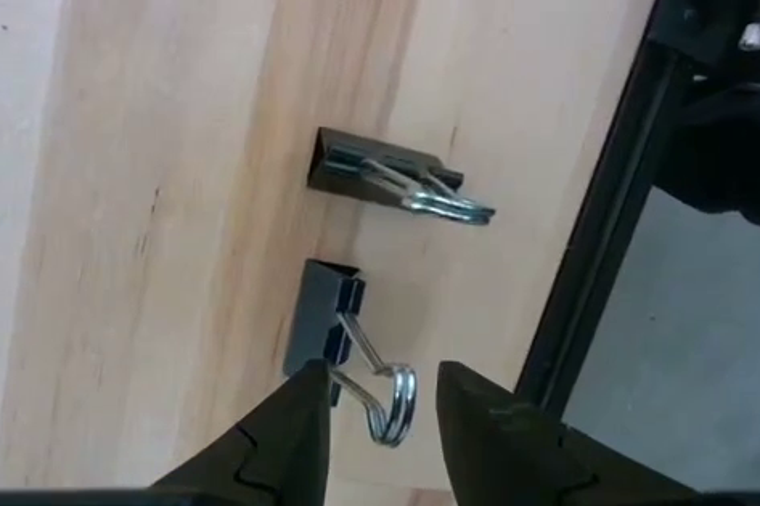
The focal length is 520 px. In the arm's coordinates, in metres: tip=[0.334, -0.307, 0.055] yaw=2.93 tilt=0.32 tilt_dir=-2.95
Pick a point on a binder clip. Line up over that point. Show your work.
Binder clip: at (325, 325)
Going straight down, the gripper lands at: (386, 383)
Offset right in the image ~ -0.005 m
Offset up in the image ~ 0.004 m
Image right, in the arm's axes = (cos(yaw), sin(yaw)) = (cos(2.93), sin(2.93)) = (-0.978, 0.210)
Image up, in the arm's axes = (-sin(yaw), cos(yaw)) = (-0.210, -0.978)
Move = offset right * image right + offset up * image up = -0.005 * (-0.978, 0.210) + 0.004 * (-0.210, -0.978) = (0.004, -0.005) m
New position = tip + move = (0.334, -0.307) + (0.004, -0.005) = (0.338, -0.312) m
Distance to move = sqrt(0.004**2 + (-0.005)**2) = 0.006 m
Lined up before moving (within 0.02 m)? 0.006 < 0.02, so yes
